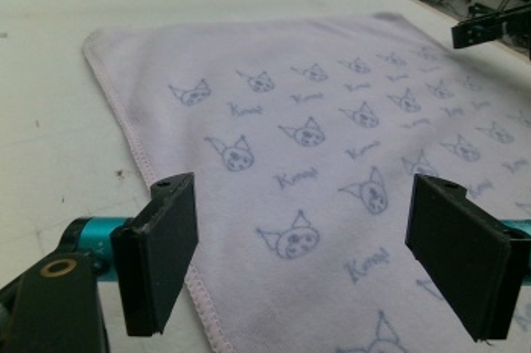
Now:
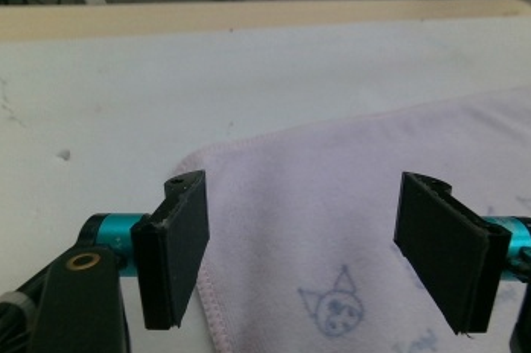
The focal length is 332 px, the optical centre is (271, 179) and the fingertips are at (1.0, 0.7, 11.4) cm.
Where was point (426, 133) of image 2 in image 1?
[277, 31]
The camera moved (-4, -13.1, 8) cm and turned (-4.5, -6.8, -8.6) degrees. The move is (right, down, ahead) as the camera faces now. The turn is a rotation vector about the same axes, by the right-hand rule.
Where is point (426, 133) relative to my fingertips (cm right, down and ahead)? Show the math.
Match in image 1: (277, 31)
Lens distortion: small
With the camera's turn undone = (277, 31) rotated by (4.5, 6.8, 8.6) degrees = (343, 2)
Parallax in y = 2 - 133 = -131 px
Pixels from centre = 2 - 179 = -177 px
Depth = (focal length * move down - pixels from centre * move ahead) / parallax = (332 * (-13.1) - (-177) * 8) / (-131) = (-4349.2 - (-1416)) / (-131) = -2933.2 / (-131) = 22.4 cm
Right of the camera ≈ 10.6 cm
Down from the camera ≈ -3.2 cm
From the fingertips = (right, down, depth) - fingertips = (10.6, -3.2, 22.4) - (1.0, 0.7, 11.4) = (9.6, -3.9, 11.0) cm
Between the fingers? no
